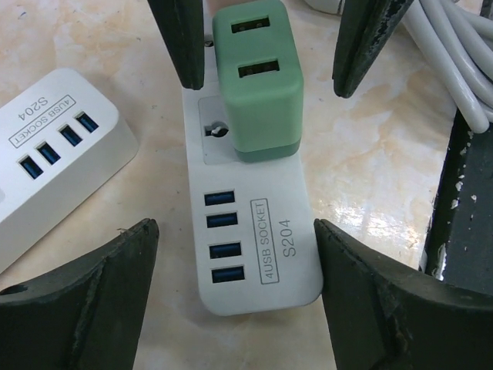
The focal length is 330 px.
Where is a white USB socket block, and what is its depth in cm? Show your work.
Position in the image: (259, 270)
Opposite edges: (189, 184), (302, 170)
Apparent size = sqrt((302 - 189)^2 + (184 - 170)^2) = 114 px
Physical size: about 4.7 cm
Distance = focal length * physical size / apparent size = 330 * 4.7 / 114 = 13.6 cm
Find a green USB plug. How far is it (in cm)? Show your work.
Position in the image: (259, 69)
Opposite edges: (220, 89), (301, 72)
Apparent size = sqrt((301 - 220)^2 + (89 - 72)^2) = 83 px
Physical size: about 2.5 cm
Distance = focal length * physical size / apparent size = 330 * 2.5 / 83 = 9.9 cm
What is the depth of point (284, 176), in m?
0.138
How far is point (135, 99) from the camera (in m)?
0.191
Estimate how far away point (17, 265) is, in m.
0.165
